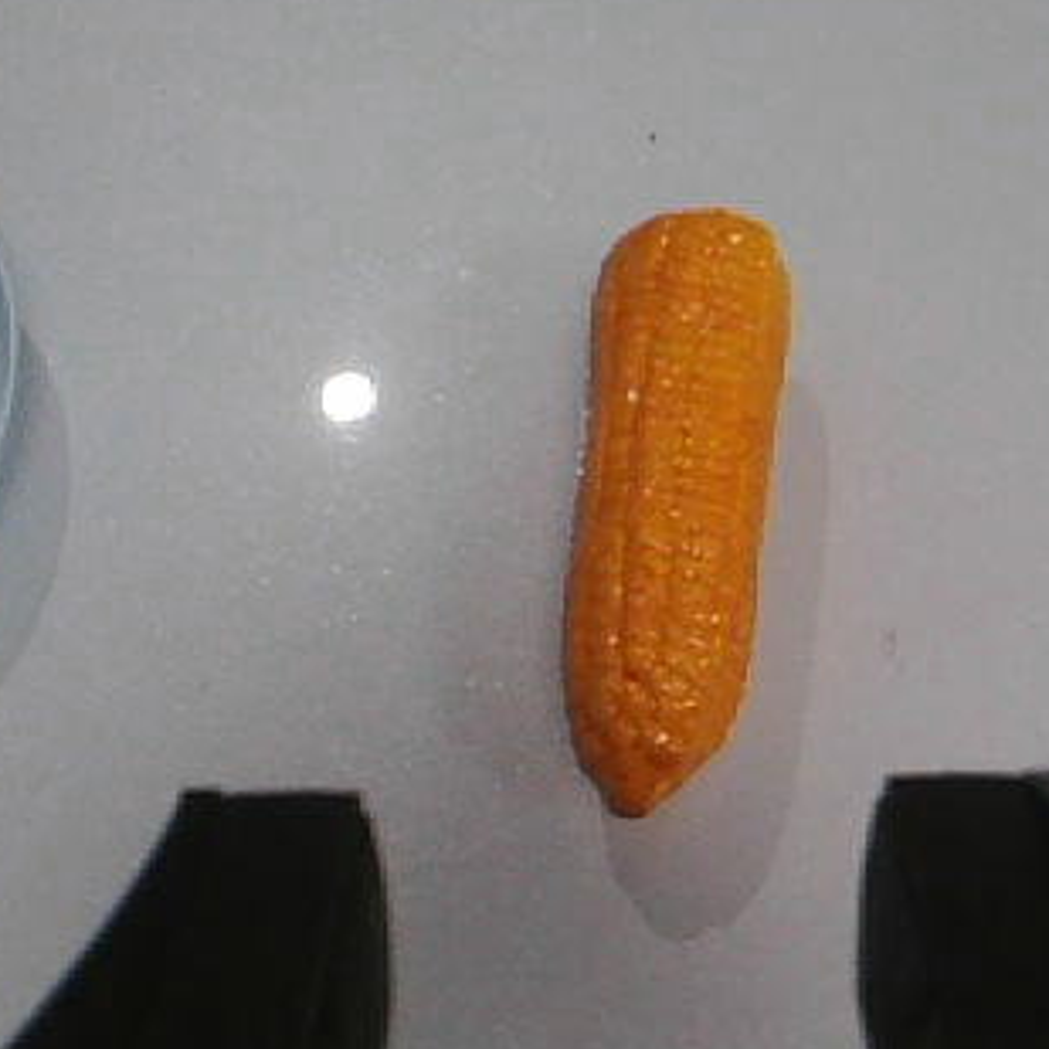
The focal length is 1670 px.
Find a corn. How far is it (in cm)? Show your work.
Pixel: (694, 286)
Endpoints: (642, 813), (702, 212)
Span in the image = sqrt((702 - 642)^2 + (813 - 212)^2) = 604 px
Physical span: about 13.1 cm
Distance from the camera = focal length * physical span / span in the image = 1670 * 13.1 / 604 = 36.2 cm
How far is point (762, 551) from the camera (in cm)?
37.4
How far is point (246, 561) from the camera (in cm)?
37.8
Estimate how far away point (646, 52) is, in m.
0.448
